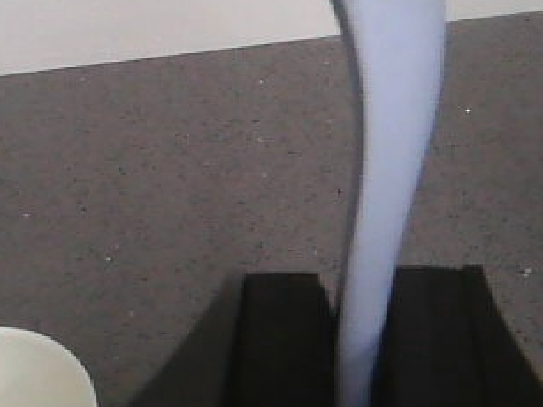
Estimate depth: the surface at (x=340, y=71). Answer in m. 0.646
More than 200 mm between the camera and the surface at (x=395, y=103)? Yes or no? no
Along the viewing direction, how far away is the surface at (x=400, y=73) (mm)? 90
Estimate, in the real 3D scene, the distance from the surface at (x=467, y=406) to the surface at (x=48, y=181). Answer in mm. 516
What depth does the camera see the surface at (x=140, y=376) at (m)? 0.461
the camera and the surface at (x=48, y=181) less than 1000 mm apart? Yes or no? yes
